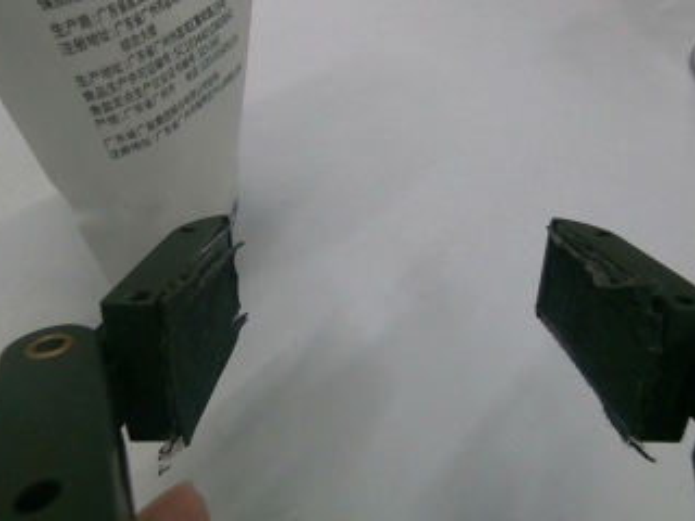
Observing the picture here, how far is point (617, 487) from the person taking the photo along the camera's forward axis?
4.71 inches

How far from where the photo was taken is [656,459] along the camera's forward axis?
124 millimetres

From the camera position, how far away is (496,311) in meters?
0.148

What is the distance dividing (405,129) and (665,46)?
0.171m

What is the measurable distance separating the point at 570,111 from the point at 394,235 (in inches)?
4.49

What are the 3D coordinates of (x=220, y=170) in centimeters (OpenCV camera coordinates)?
(-3.3, -2.4, 12.4)

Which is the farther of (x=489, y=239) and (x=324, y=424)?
(x=489, y=239)

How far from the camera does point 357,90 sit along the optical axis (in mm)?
208

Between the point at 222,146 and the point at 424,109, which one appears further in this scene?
the point at 424,109

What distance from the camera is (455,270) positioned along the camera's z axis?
15.6 cm

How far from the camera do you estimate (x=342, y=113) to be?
0.651ft

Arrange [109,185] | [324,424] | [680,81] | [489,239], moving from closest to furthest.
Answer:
[109,185] < [324,424] < [489,239] < [680,81]

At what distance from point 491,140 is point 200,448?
0.158 meters

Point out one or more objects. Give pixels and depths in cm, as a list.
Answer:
- pouch (137, 107): 9.5 cm

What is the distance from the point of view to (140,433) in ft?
0.249

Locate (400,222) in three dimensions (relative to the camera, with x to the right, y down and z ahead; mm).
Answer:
(19, -13, 166)

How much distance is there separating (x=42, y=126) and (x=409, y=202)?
0.377ft

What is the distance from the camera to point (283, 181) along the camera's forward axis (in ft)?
0.569
